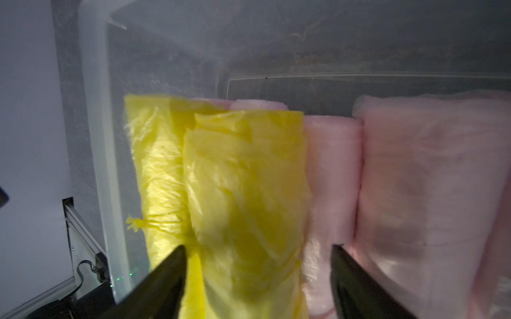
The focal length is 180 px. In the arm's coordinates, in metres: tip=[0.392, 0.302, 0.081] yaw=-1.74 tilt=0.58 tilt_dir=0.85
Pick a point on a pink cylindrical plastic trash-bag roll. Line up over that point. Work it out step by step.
Pink cylindrical plastic trash-bag roll: at (437, 147)
Going straight down, the gripper lands at: (257, 257)
Gap right in the image: about 0.066 m
Gap up in the image: about 0.058 m
Image right, in the arm's axes = (cos(yaw), sin(yaw)) = (cos(-1.74), sin(-1.74)) = (-0.168, -0.986)
Image up, in the arm's axes = (-sin(yaw), cos(yaw)) = (0.986, -0.168)
Move = gap right * image right + gap up * image up = 0.066 * (-0.168, -0.986) + 0.058 * (0.986, -0.168) = (0.046, -0.075) m
Target = tip + move = (0.392, 0.302) + (0.046, -0.075) = (0.438, 0.227) m
Distance to move = sqrt(0.046^2 + (-0.075)^2) = 0.088 m
Lined up already (within 0.02 m)? 0.088 >= 0.02, so no
